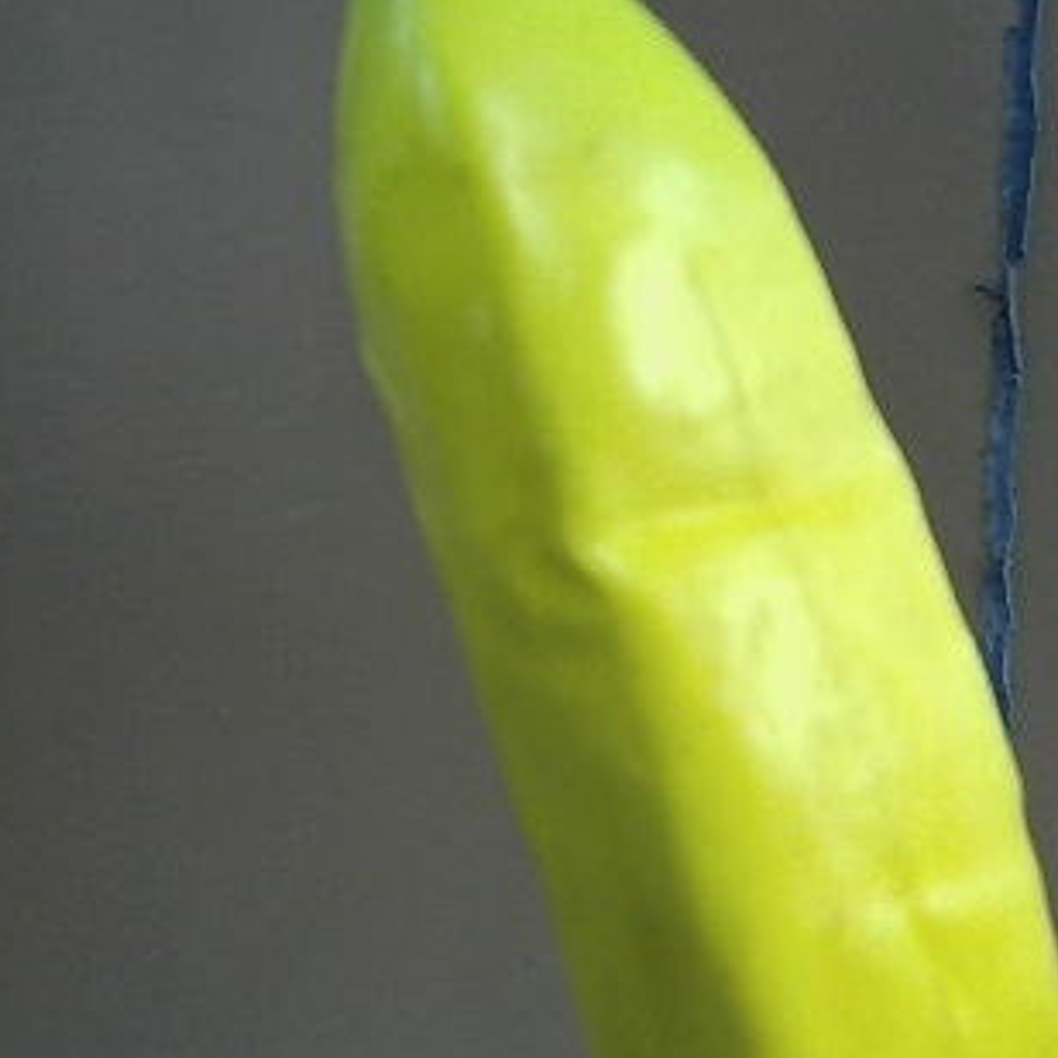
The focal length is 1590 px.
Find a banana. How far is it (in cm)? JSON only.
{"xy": [723, 664], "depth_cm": 11.3}
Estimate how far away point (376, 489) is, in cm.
41.3
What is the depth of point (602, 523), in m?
0.114
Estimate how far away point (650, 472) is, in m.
0.114
